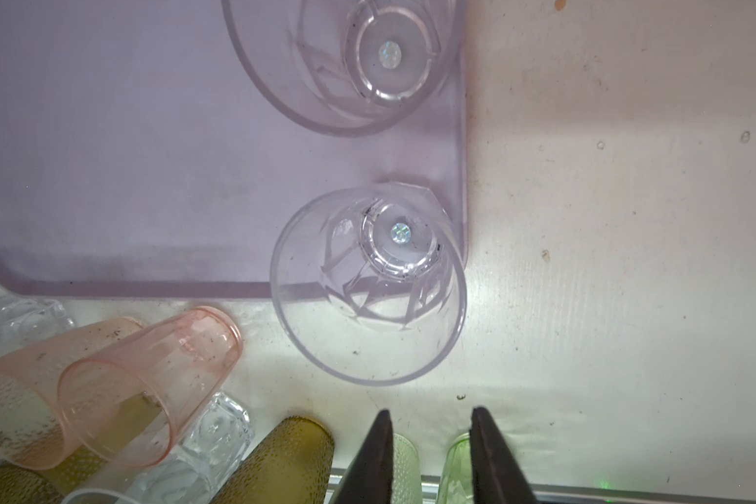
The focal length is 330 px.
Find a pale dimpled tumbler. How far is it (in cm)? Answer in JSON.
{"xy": [166, 366], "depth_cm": 19.9}
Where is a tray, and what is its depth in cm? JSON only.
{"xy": [147, 174], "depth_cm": 23.2}
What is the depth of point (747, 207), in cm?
19.5
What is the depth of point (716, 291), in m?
0.211
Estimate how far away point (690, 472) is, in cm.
25.9
